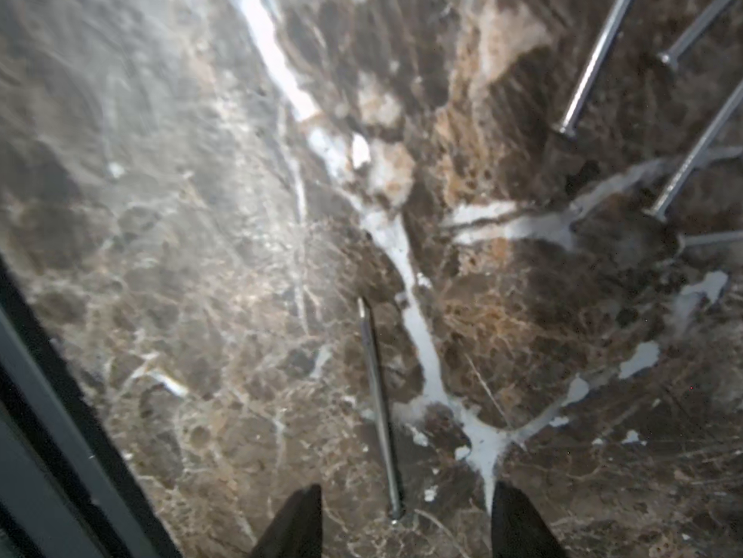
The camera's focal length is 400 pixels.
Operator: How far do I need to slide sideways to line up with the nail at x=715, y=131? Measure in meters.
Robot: right: 0.067 m
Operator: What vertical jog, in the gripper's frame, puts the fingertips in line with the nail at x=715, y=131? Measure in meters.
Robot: up: 0.075 m
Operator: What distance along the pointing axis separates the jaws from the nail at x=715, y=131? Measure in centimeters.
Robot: 2.9 cm
